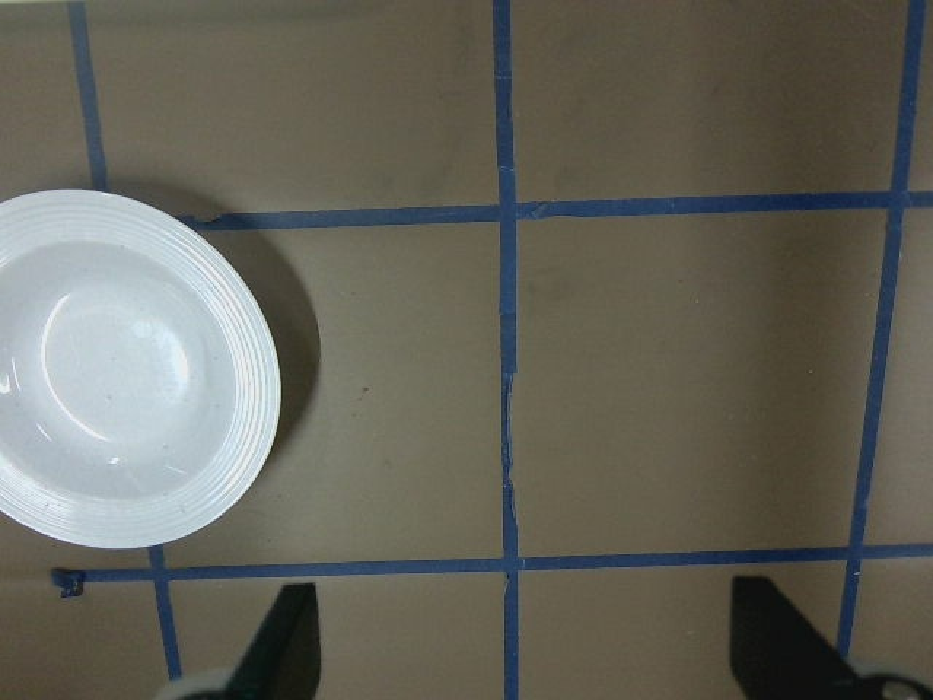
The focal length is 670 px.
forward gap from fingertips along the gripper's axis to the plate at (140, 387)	0.274 m.
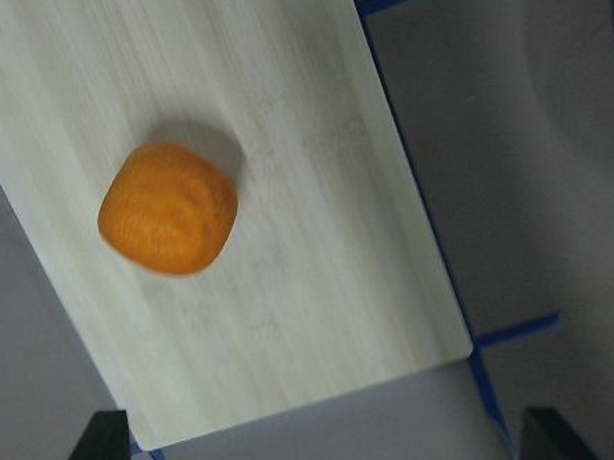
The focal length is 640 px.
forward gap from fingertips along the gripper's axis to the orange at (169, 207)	0.158 m.
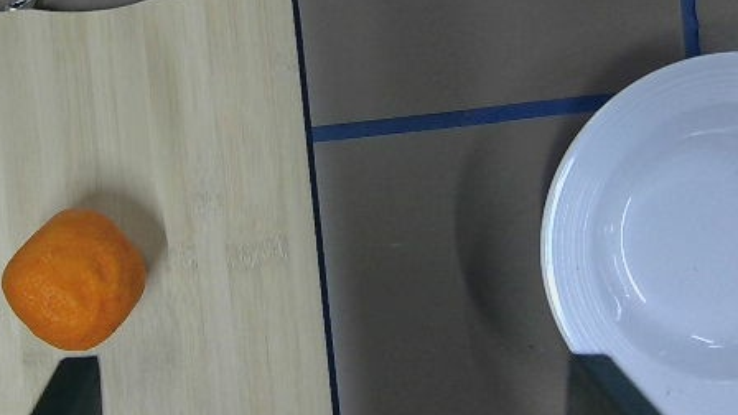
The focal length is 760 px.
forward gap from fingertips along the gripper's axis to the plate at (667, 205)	0.300 m.
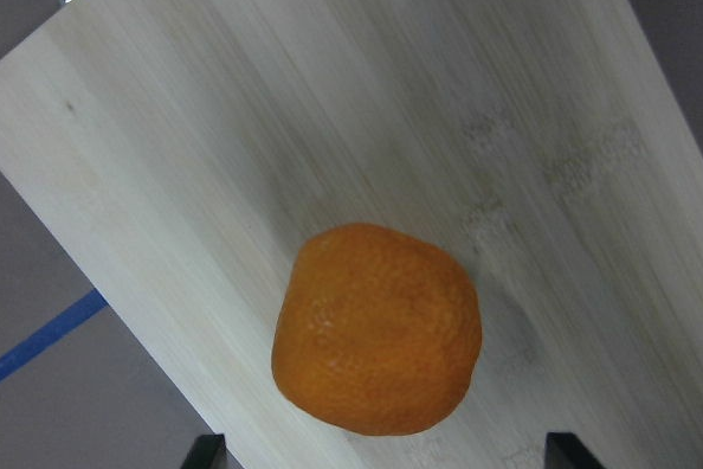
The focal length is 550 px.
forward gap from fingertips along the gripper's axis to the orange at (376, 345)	0.014 m.
